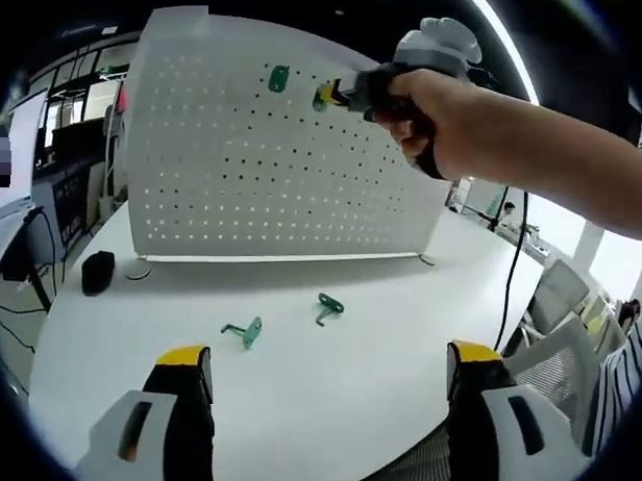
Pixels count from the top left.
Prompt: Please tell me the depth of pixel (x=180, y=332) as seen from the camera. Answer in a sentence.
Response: The image puts pixel (x=180, y=332) at a depth of 0.21m.

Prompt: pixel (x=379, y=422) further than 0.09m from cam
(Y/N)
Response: Y

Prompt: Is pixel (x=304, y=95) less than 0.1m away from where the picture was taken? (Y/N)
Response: N

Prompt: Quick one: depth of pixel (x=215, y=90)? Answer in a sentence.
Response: The image puts pixel (x=215, y=90) at a depth of 0.23m.

